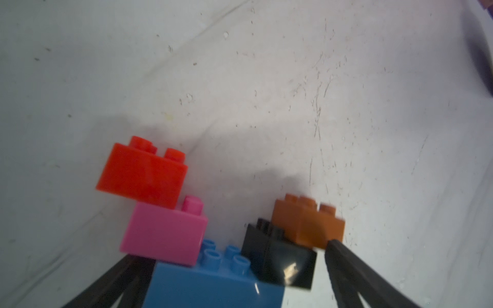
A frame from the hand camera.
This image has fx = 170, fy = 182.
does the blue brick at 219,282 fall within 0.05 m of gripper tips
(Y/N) Y.
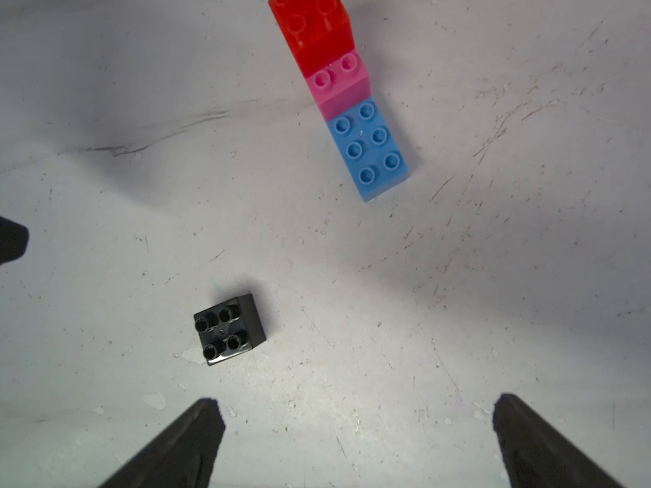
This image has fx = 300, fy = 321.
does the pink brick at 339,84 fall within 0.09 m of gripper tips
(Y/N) N.
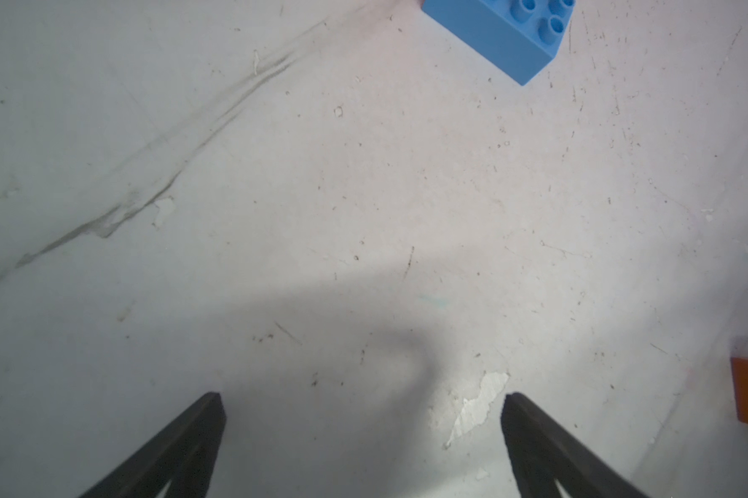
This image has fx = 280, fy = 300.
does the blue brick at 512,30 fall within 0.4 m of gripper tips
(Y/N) Y.
